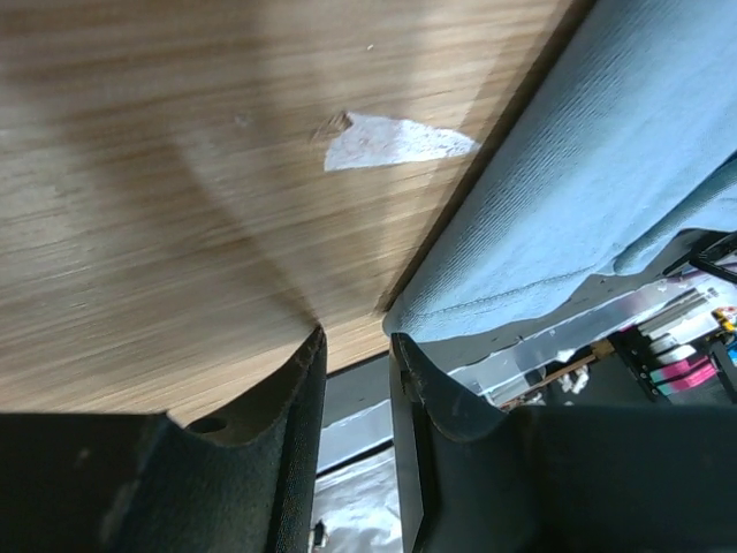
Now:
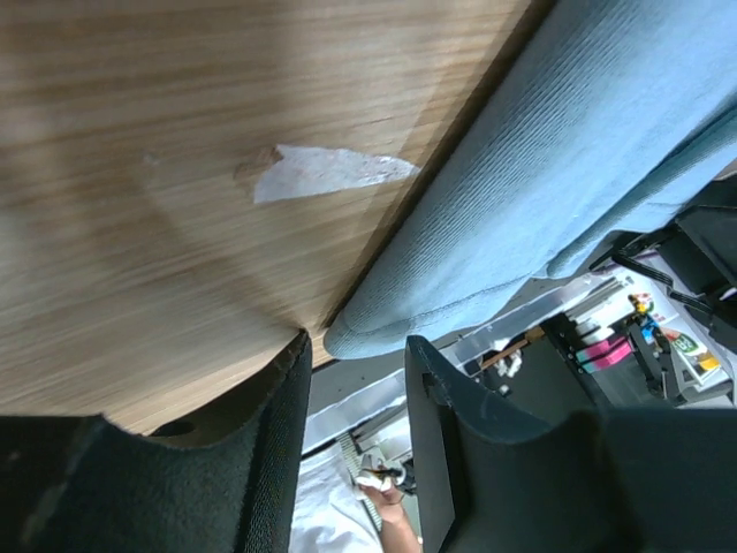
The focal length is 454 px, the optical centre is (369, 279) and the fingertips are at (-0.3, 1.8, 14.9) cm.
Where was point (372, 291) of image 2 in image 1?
[431, 271]
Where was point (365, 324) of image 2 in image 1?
[424, 305]
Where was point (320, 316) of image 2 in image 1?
[382, 297]
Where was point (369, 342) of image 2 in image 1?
[426, 326]
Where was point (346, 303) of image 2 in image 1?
[405, 285]
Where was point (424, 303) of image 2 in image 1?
[482, 288]
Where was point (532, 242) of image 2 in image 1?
[596, 231]
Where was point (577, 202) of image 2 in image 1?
[646, 188]
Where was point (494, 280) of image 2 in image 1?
[556, 270]
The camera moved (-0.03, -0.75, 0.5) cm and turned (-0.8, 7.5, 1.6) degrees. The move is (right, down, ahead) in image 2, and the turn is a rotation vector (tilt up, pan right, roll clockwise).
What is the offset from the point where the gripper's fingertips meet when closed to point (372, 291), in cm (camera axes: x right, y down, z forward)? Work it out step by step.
In image 1: (431, 271)
Lens distortion: small
Corrected for the turn = (431, 271) rotated by (0.8, -7.5, -1.6) degrees = (371, 264)
Shift in y = 264 - 291 = -27 px
Pixels from centre = 264 - 279 = -15 px
Depth = (focal length * move down - pixels from centre * move ahead) / shift = (454 * (-0.75) - (-15) * 0.5) / (-27) = (-340.5 - (-7.5)) / (-27) = -333 / (-27) = 12.3 cm
Right of the camera = (x - centre x) * depth / focal length = (372 - 369) * 12.3 / 454 = 0.1 cm
Down from the camera = (y - centre y) * depth / focal length = (291 - 279) * 12.3 / 454 = 0.3 cm
Offset = (right, down, depth) - fingertips = (0.1, 0.3, 12.3) - (-0.3, 1.8, 14.9) = (0.4, -1.5, -2.6) cm
If I closed now, would that point be between the fingertips? no
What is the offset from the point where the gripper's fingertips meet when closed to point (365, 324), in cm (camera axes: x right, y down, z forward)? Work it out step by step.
In image 1: (424, 305)
Lens distortion: small
Corrected for the turn = (424, 305) rotated by (0.8, -7.5, -1.6) degrees = (365, 298)
Shift in y = 298 - 324 = -26 px
Pixels from centre = 298 - 279 = 19 px
Depth = (focal length * move down - pixels from centre * move ahead) / shift = (454 * (-0.75) - 19 * 0.5) / (-26) = (-340.5 - 9.5) / (-26) = -350 / (-26) = 13.5 cm
Right of the camera = (x - centre x) * depth / focal length = (365 - 369) * 13.5 / 454 = -0.1 cm
Down from the camera = (y - centre y) * depth / focal length = (324 - 279) * 13.5 / 454 = 1.3 cm
Offset = (right, down, depth) - fingertips = (-0.1, 1.3, 13.5) - (-0.3, 1.8, 14.9) = (0.2, -0.5, -1.4) cm
If I closed now, would that point be between the fingertips? maybe
